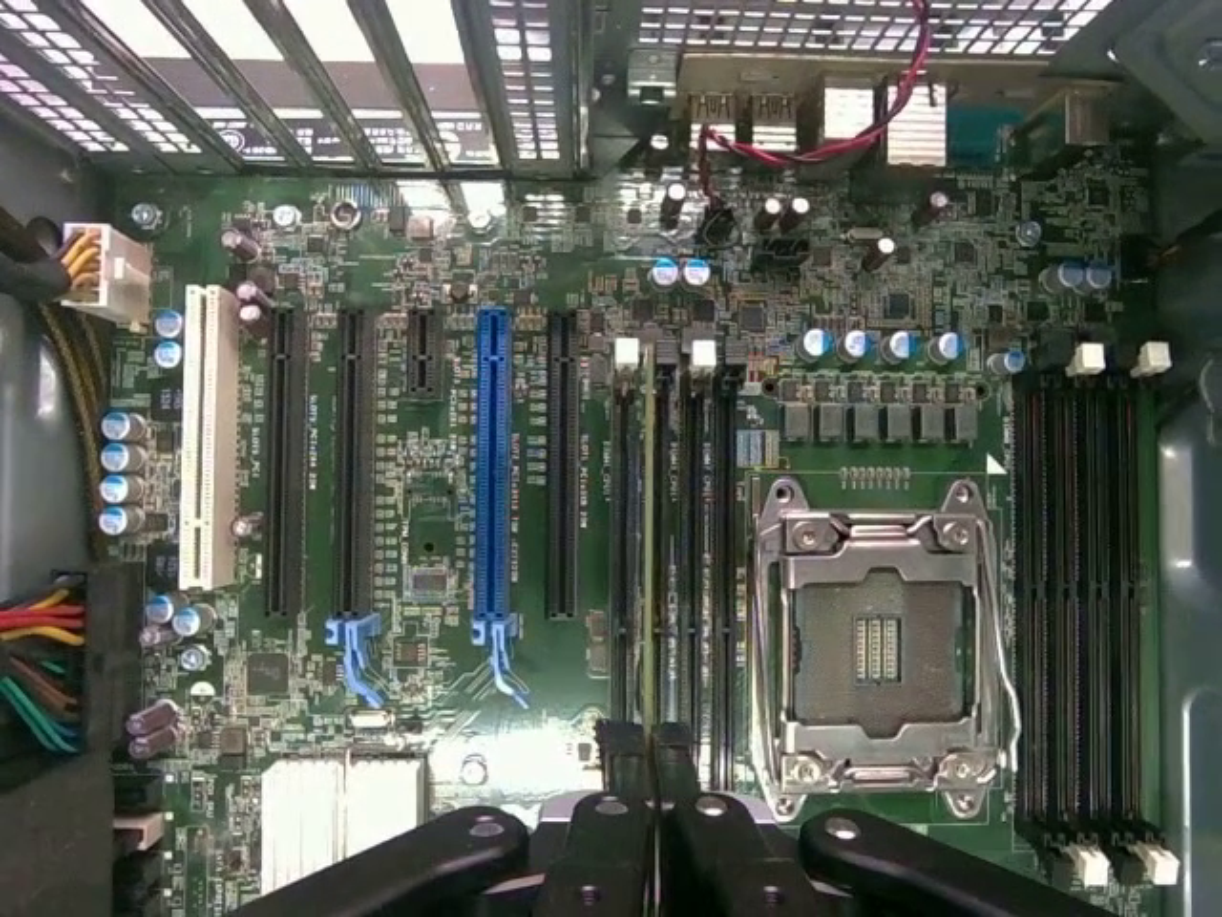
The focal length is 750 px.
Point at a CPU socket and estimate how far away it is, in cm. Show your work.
Position in the image: (881, 679)
Edges: (881, 790), (887, 511)
Span in the image = sqrt((887 - 881)^2 + (790 - 511)^2) = 279 px
True span: about 8.3 cm
Depth = focal length * true span / span in the image = 750 * 8.3 / 279 = 22.3 cm
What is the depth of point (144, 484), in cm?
22.1
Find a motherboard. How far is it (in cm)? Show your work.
Position in the image: (503, 476)
Edges: (109, 534), (1156, 531)
Span in the image = sqrt((1156 - 109)^2 + (534 - 531)^2) = 1047 px
True span: about 31.5 cm
Depth = focal length * true span / span in the image = 750 * 31.5 / 1047 = 22.6 cm
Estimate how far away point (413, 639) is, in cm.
22.4
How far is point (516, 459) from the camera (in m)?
0.227
